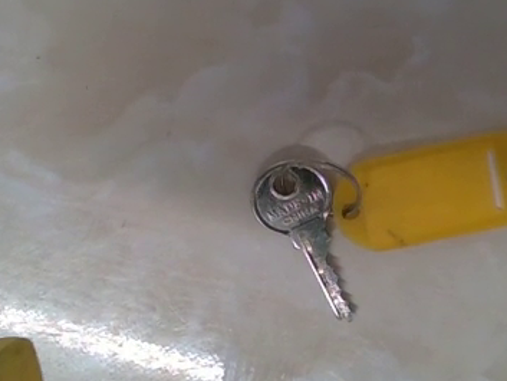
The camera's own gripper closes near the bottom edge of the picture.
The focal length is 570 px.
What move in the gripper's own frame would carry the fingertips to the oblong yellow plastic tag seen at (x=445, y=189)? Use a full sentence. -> The end effector reaches the oblong yellow plastic tag seen at (x=445, y=189) with its fingertips after moving 3.3 cm to the right, 1.0 cm up and 4.2 cm forward.
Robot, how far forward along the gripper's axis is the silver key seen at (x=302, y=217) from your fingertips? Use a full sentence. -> For the fingertips to be even with the silver key seen at (x=302, y=217), the arm must advance 4.3 cm.
